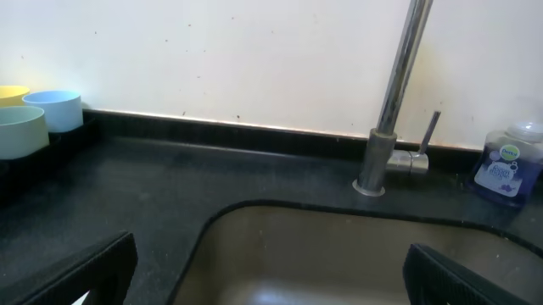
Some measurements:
- required lateral move for the faucet at (399, 93): right
